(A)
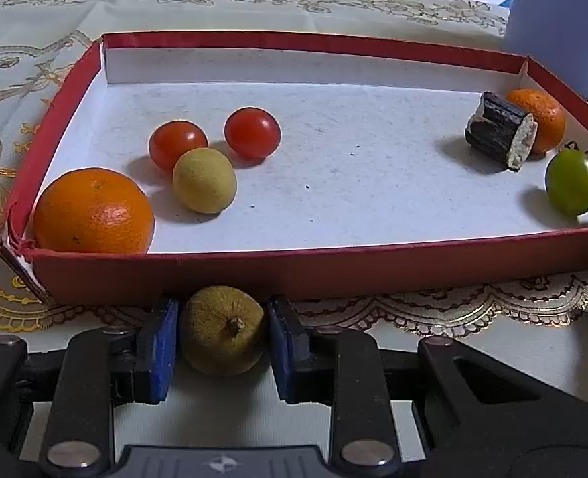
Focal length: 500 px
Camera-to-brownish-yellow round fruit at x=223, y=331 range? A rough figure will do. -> 14cm
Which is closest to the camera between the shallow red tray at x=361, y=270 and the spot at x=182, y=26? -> the shallow red tray at x=361, y=270
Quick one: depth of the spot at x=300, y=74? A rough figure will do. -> 32cm
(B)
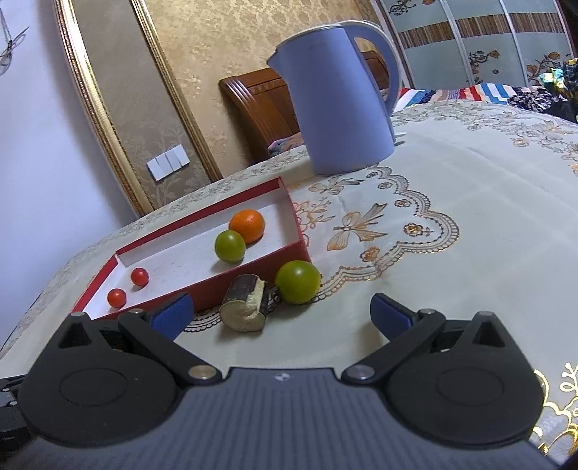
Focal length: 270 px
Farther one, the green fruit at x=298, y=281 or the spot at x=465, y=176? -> the spot at x=465, y=176
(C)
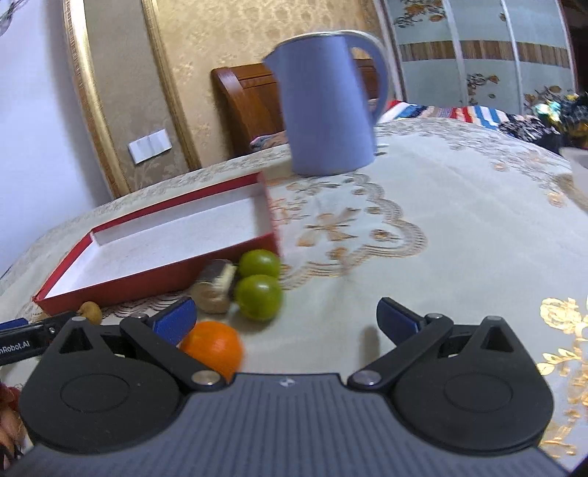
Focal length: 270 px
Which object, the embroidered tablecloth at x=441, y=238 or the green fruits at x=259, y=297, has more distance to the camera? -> the embroidered tablecloth
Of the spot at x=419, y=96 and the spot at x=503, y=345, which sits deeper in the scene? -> the spot at x=419, y=96
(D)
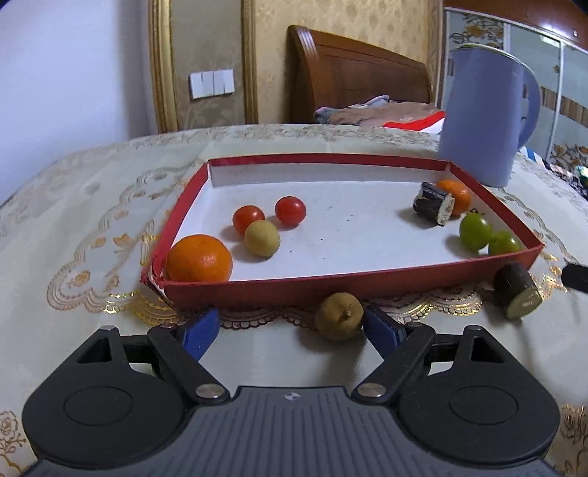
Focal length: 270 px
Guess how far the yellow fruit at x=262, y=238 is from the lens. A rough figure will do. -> 21cm
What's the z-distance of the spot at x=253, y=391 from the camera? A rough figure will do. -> 6cm
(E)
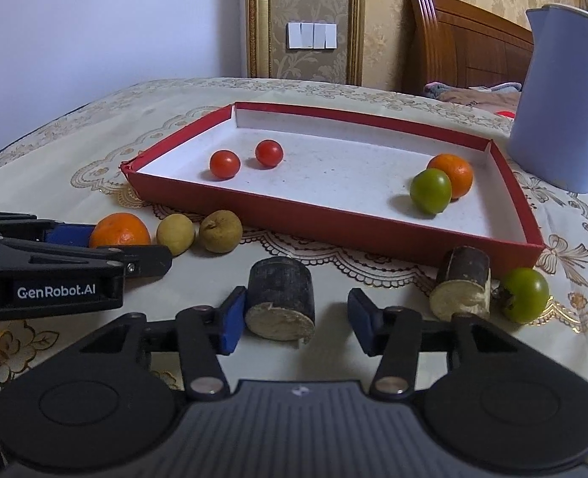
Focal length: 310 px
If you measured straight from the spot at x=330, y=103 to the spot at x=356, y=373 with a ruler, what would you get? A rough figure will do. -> 46cm
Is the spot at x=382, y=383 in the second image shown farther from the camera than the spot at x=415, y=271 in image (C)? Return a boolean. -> false
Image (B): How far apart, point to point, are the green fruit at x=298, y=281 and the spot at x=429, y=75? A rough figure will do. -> 375cm
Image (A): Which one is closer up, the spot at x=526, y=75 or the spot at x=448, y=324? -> the spot at x=448, y=324
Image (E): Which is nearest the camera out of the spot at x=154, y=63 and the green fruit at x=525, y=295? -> the green fruit at x=525, y=295
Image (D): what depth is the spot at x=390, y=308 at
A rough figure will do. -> 18cm
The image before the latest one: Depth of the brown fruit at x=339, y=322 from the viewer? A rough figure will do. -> 14cm
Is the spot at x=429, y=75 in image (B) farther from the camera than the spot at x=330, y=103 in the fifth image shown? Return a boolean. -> true
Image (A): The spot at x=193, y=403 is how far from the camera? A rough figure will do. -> 15cm
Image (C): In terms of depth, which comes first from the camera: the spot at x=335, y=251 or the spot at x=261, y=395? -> the spot at x=261, y=395
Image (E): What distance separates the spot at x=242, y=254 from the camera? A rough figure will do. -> 21cm
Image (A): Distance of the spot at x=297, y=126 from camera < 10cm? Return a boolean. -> false
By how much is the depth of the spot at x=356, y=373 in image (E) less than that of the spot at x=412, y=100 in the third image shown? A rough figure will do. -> 294cm
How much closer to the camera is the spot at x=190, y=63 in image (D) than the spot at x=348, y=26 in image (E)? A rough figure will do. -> 18cm
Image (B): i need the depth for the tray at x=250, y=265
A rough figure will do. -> 22cm
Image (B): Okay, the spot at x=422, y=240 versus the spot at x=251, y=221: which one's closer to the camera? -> the spot at x=422, y=240
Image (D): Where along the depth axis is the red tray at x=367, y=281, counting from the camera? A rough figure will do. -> 16cm
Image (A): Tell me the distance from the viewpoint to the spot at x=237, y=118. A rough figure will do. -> 24cm
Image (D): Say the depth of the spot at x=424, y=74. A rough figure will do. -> 199cm
